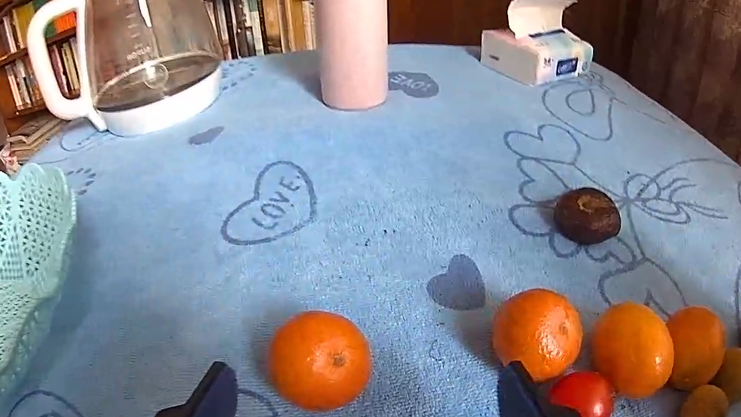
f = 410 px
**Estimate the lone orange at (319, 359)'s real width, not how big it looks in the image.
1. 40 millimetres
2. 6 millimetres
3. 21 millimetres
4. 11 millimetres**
1

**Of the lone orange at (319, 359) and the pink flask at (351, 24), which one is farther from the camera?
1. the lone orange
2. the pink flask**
2

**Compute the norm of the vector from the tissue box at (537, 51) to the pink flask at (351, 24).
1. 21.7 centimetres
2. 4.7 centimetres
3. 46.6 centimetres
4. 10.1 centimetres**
1

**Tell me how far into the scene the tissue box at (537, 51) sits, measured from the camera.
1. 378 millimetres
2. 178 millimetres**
1

